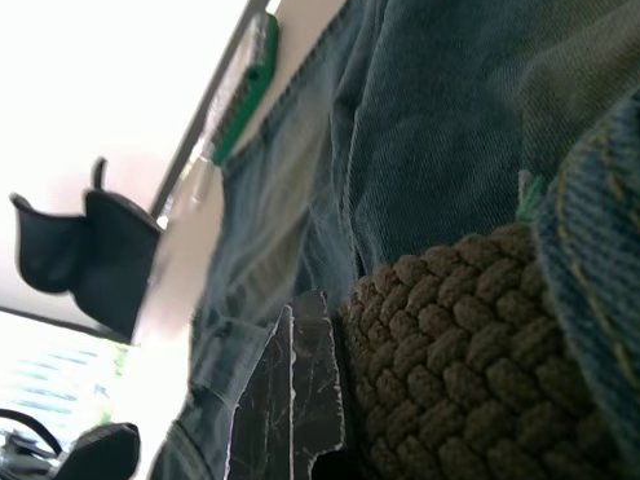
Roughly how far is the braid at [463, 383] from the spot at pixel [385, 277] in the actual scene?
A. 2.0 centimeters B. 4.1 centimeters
A
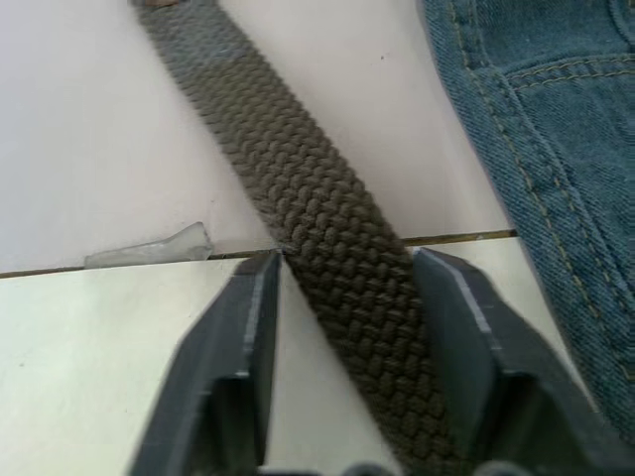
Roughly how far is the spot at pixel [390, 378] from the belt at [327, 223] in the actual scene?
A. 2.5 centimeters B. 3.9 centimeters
B
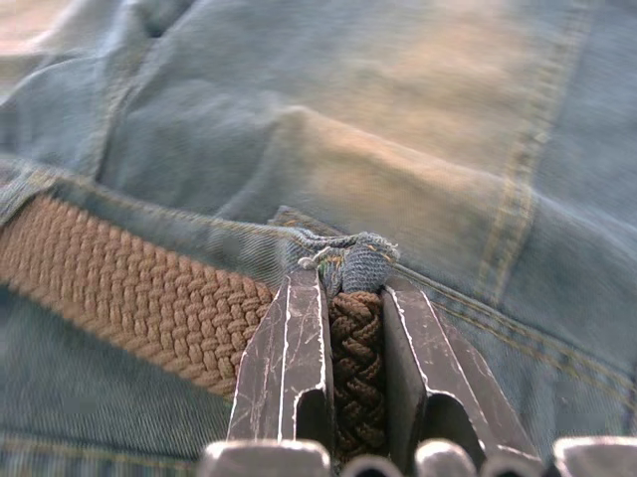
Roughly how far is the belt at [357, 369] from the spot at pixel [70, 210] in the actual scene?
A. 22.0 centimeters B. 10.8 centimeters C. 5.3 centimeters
B
